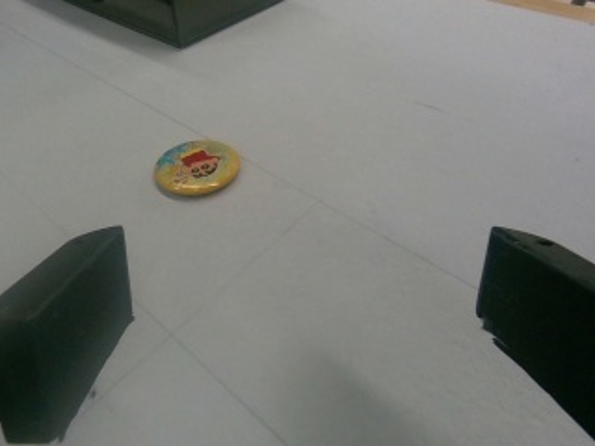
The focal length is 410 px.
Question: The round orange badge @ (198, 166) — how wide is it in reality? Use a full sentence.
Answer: The real width of the round orange badge @ (198, 166) is roughly 4.3 cm.

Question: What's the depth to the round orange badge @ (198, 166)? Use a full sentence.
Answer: Relative to the camera, the round orange badge @ (198, 166) sits at a depth of 20.5 cm.

